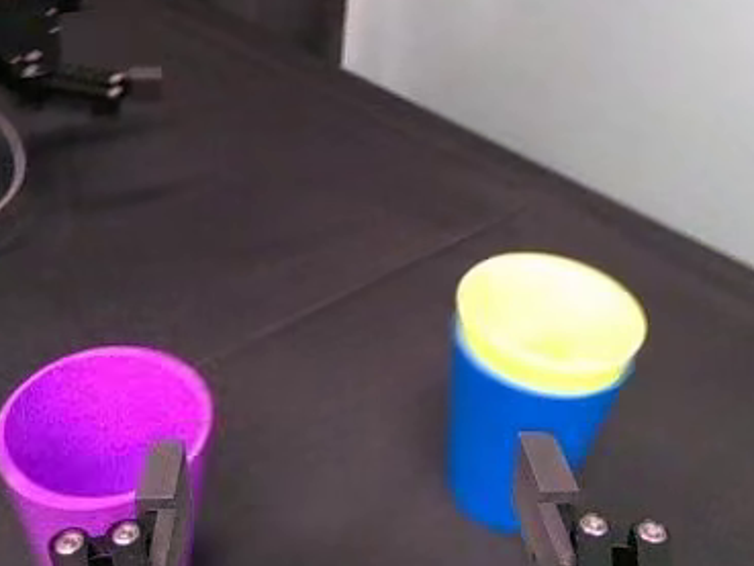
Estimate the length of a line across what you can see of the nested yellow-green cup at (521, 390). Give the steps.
True span ≈ 10.8 cm
Edges: (473, 520), (571, 260)
Apparent span = √((571 - 473)² + (520 - 260)²) = 278 px
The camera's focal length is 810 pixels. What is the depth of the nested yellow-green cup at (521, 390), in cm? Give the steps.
Distance = focal length · true span / apparent span = 810 · 10.8 / 278 = 31.5 cm
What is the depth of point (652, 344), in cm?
41.5
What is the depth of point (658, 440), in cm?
35.7
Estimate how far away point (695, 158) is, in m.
0.756
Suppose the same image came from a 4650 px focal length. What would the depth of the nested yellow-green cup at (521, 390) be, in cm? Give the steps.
Distance = focal length · true span / apparent span = 4650 · 10.8 / 278 = 180.6 cm
